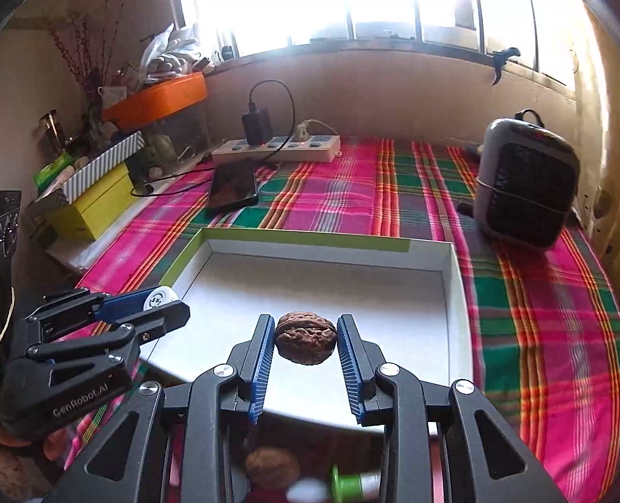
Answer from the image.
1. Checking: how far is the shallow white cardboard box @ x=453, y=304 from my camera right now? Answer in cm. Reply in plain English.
Around 16.5 cm.
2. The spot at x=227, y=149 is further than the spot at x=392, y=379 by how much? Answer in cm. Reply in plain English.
That's about 39.5 cm.
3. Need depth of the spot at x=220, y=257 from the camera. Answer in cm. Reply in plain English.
Close to 25.9 cm.
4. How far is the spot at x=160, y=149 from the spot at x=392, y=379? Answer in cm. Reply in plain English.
Roughly 60.8 cm in a straight line.
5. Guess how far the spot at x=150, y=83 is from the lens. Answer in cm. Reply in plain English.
I'd estimate 35.4 cm.
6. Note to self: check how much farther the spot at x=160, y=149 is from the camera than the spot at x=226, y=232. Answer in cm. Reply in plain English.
Approximately 22.8 cm.
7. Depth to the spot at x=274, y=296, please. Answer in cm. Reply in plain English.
Approximately 21.3 cm.
